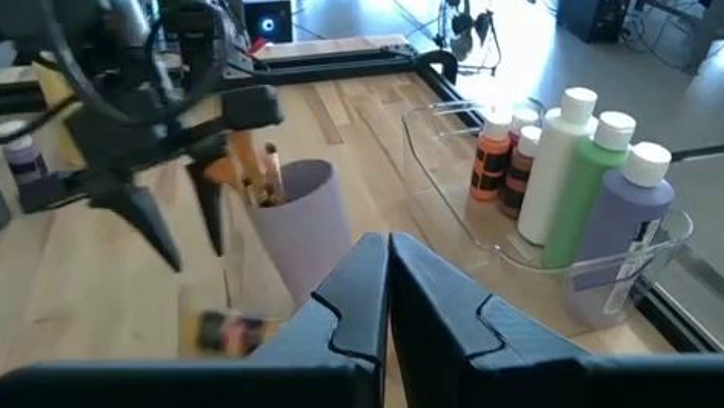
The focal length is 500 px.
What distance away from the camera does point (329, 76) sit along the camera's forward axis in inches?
32.92

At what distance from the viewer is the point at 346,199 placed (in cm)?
58.0

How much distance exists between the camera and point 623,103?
2.559m

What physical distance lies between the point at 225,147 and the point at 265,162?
0.099ft

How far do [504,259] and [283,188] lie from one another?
25.2 centimetres

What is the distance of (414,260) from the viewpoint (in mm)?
90

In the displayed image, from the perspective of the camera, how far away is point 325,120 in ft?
2.375

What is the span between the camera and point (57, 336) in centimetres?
41.9

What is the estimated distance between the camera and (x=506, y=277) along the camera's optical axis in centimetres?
49.0

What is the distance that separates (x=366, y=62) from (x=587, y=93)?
1.600 ft

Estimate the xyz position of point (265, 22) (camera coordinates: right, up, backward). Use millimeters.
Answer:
(-470, 880, -2348)

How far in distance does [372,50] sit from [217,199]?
625 mm

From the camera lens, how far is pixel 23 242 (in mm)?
504

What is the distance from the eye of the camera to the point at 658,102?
2.583 m

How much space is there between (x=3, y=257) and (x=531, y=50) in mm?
3130

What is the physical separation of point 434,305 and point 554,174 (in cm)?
43.2

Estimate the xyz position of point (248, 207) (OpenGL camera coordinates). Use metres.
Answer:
(-0.083, -0.002, -0.362)

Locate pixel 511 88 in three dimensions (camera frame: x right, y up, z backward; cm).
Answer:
(80.0, 62.2, -265.7)

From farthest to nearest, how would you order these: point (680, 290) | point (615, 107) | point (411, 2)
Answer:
point (411, 2), point (615, 107), point (680, 290)

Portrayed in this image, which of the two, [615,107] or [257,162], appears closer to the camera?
[257,162]

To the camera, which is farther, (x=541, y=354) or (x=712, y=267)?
(x=712, y=267)

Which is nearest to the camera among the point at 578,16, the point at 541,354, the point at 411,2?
the point at 541,354

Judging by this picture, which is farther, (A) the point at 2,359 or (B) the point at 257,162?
(A) the point at 2,359
